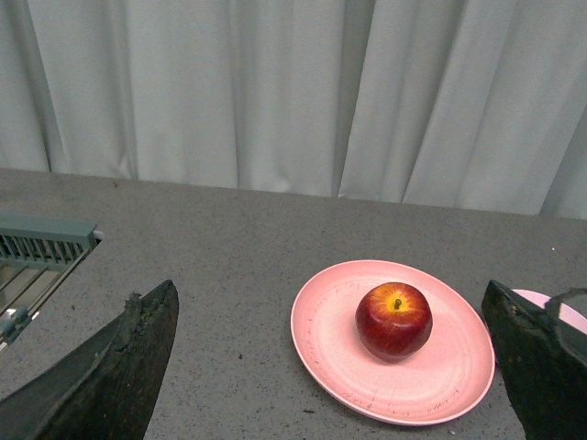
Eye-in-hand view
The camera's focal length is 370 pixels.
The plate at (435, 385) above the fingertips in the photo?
no
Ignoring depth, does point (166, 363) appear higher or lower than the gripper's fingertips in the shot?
lower
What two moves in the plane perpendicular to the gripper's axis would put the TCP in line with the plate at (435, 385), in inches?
5.6 in to the right, 10.8 in down
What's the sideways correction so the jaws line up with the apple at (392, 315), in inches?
3.6 in to the right
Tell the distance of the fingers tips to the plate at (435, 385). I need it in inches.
13.9 in
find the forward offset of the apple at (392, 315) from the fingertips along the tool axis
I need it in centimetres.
20.1 cm
